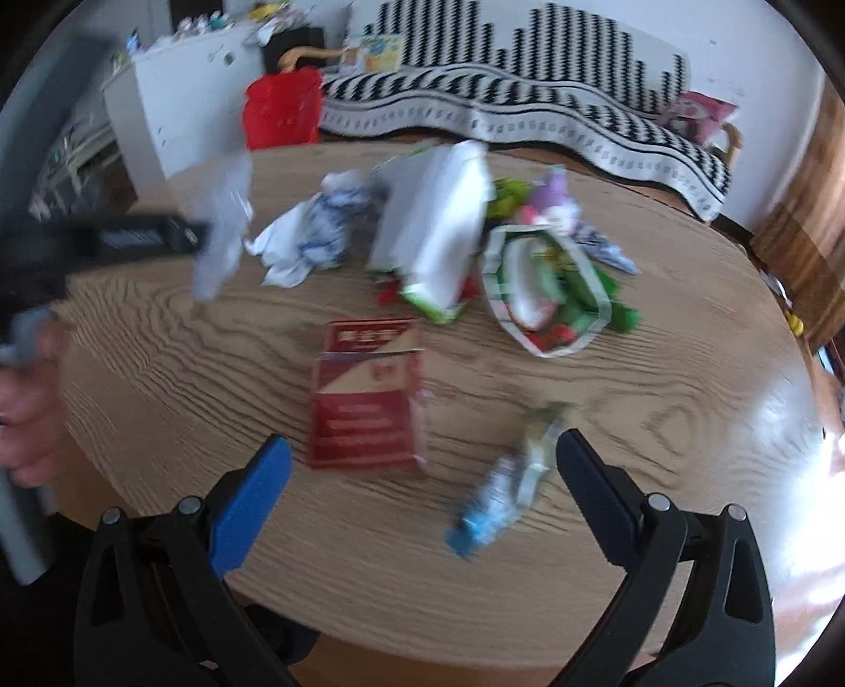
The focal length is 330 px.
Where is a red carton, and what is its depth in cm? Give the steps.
Location: (365, 392)
Opposite edges: (312, 391), (420, 397)
Span in the image = sqrt((420 - 312)^2 + (397 - 391)^2) = 108 px
Actual span ≈ 5.7 cm
Depth = focal length * actual span / span in the image = 330 * 5.7 / 108 = 17.4 cm
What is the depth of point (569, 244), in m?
0.173
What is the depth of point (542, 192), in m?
0.220
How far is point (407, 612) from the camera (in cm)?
11.9
